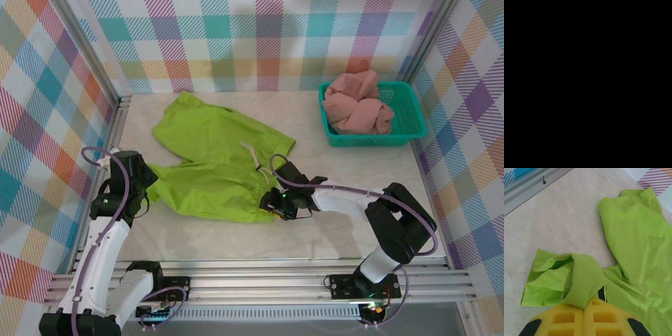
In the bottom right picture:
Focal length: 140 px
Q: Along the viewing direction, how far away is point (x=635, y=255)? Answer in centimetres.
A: 35.7 cm, roughly.
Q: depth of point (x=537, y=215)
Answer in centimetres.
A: Estimated at 30.9 cm.
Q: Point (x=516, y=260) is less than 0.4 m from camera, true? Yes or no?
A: yes
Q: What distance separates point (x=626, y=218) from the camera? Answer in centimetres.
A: Around 38.0 cm.
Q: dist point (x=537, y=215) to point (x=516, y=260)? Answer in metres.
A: Approximately 0.113 m.
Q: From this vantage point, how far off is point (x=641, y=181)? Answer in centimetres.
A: That's 49.4 cm.
